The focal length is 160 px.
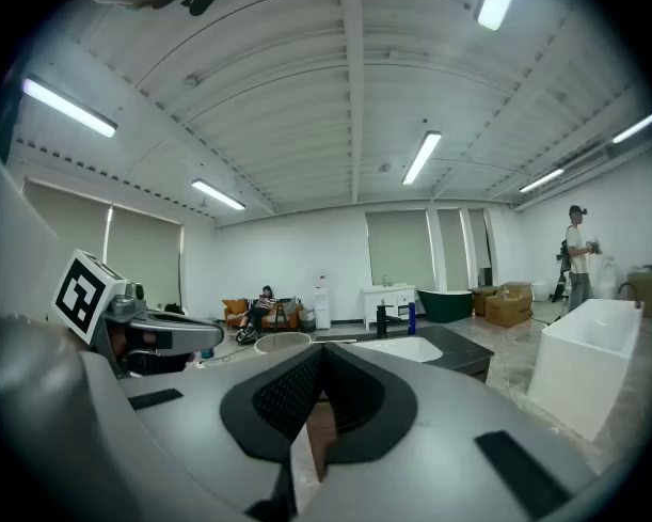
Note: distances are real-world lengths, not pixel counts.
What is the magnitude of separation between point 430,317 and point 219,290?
5.062 meters

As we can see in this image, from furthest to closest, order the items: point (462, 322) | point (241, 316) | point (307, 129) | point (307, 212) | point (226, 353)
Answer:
point (307, 212), point (241, 316), point (462, 322), point (226, 353), point (307, 129)

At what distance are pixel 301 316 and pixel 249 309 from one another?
1.478 metres

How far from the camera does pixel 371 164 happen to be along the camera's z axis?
236.0cm

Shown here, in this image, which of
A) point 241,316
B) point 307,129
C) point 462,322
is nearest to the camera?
point 307,129

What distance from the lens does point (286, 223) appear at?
3.746 meters

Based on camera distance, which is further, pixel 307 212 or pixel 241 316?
pixel 307 212

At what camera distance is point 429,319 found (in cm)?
289.2

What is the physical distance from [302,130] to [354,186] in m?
1.396

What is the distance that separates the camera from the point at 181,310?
2.781 m

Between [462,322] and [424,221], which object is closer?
[462,322]

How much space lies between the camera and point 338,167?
7.870ft

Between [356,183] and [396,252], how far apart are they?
1761 mm

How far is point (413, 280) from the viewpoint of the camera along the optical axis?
3.362 metres

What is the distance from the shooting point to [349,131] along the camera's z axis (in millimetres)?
1679

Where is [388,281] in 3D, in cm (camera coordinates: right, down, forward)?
(139.2, 44.8, 341.7)

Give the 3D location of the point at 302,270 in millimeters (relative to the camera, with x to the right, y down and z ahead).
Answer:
(-530, 217, 3602)

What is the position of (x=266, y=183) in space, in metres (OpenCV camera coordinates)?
(-1.072, -1.405, 2.650)

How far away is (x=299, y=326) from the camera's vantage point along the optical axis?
122.52 inches

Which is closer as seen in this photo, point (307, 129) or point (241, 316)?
point (307, 129)

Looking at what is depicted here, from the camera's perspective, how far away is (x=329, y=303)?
10.471 feet

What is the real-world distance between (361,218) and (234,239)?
10.624ft

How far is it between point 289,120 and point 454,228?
4036 mm
